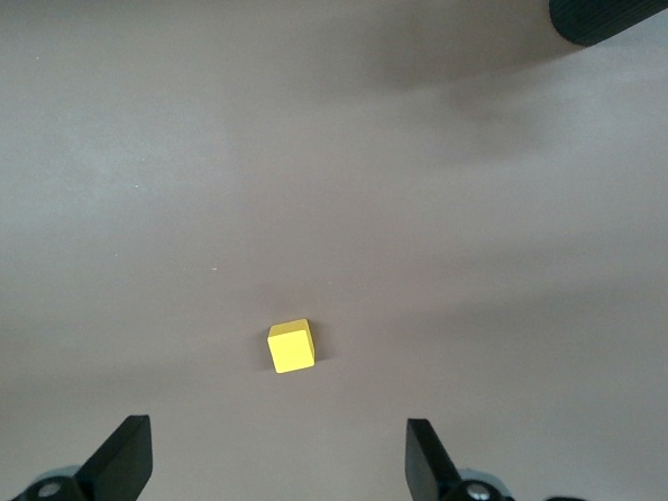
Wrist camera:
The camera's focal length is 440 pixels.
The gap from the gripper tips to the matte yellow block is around 0.37 metres.
